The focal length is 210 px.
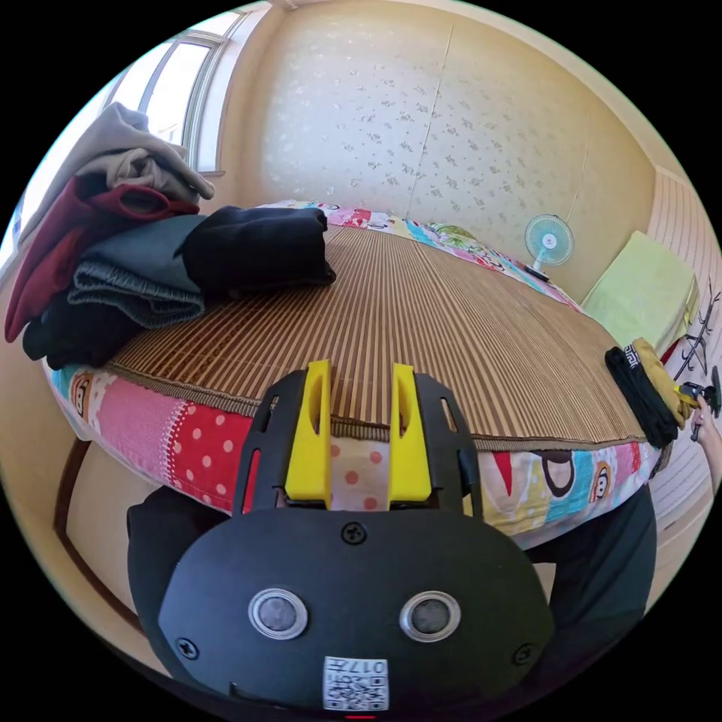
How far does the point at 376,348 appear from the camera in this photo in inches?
10.20

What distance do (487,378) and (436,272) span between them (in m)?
0.430

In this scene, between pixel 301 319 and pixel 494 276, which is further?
pixel 494 276

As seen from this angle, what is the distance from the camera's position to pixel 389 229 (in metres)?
0.975

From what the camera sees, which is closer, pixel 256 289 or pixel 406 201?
pixel 256 289

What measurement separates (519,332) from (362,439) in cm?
45.2

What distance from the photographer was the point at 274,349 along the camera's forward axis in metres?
0.232

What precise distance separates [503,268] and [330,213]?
1151 mm

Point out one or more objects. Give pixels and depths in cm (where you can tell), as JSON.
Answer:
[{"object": "patchwork cartoon sheet", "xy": [173, 436]}, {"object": "bed", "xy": [420, 316], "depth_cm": 34.4}, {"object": "light green cloth", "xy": [640, 294]}, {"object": "yellow thermal shirt", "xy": [662, 380]}, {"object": "black folded garment", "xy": [259, 248], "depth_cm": 23.6}]

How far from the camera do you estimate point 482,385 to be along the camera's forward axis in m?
0.251

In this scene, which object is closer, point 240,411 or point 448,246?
point 240,411

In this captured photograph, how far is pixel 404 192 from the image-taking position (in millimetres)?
1353

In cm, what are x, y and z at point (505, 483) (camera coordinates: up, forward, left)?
(-11.5, 16.5, -14.2)

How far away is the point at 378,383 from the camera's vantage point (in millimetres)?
218

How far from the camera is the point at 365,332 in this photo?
28.1 cm

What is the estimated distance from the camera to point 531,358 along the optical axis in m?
0.337

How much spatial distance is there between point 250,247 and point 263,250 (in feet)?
0.064

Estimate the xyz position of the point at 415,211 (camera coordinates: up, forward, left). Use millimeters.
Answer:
(1302, 1457, -432)
